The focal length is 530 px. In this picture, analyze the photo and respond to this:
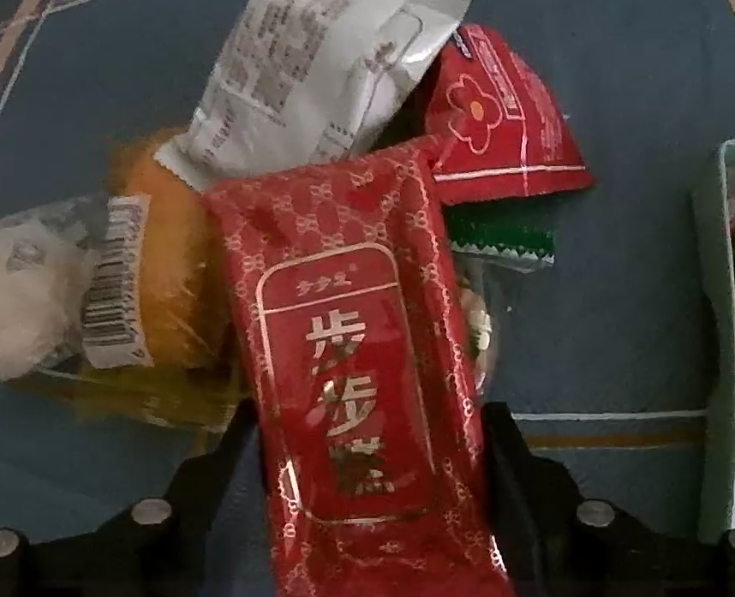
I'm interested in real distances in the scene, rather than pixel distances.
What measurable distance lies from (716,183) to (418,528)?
0.12 meters

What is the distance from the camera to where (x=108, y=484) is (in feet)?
0.54

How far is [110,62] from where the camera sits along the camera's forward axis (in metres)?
0.23

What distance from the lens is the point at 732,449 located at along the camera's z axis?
4.01 inches

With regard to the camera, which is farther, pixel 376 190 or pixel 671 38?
pixel 671 38

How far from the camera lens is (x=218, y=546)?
0.08 m

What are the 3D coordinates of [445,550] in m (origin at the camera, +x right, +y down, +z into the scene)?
(0.017, 0.054, 0.103)

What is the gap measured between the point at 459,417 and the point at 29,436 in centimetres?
17.5

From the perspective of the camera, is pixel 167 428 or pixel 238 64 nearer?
pixel 238 64

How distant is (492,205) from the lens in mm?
154

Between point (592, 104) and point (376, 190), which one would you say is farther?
point (592, 104)

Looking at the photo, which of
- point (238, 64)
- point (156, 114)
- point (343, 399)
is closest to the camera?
point (343, 399)

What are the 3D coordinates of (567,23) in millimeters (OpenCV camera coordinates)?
(80, -108, 177)

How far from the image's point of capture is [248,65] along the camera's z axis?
0.13 metres

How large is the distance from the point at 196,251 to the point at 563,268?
10.9 centimetres

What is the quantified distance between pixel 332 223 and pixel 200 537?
7.0 centimetres

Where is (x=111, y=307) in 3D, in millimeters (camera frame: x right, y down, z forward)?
(-72, 3, 136)

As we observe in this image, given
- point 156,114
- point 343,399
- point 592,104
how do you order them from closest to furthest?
point 343,399, point 592,104, point 156,114

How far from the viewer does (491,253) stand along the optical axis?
0.14 metres

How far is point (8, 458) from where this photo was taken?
0.18 meters

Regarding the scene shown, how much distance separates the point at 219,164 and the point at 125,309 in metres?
0.05

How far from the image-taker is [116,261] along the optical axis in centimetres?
13.8
